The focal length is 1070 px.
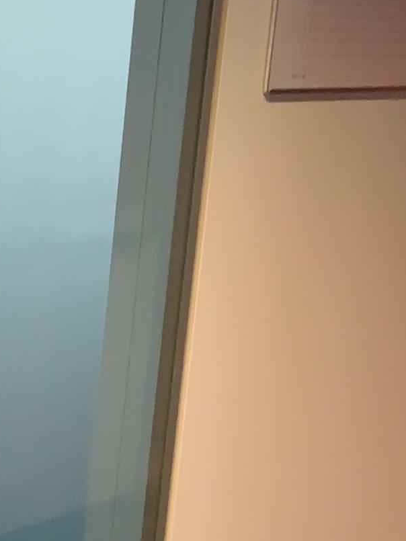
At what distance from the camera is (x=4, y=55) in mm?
878

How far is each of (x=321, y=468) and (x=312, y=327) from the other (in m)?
0.17

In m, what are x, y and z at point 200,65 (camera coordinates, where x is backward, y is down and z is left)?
(-0.89, -0.17, 0.00)

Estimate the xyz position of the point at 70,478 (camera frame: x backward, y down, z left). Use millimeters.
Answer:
(-1061, 198, 127)

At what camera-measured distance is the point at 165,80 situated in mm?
909

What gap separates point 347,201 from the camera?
1062 millimetres

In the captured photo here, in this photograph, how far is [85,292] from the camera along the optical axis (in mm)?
1016

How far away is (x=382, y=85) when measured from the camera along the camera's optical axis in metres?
1.04

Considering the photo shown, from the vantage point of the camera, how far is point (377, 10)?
1002 mm

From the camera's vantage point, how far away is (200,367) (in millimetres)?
991

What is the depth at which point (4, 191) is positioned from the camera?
92 cm

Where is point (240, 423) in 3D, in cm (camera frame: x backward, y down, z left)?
(-105, 14, -4)

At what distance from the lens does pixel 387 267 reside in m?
1.14
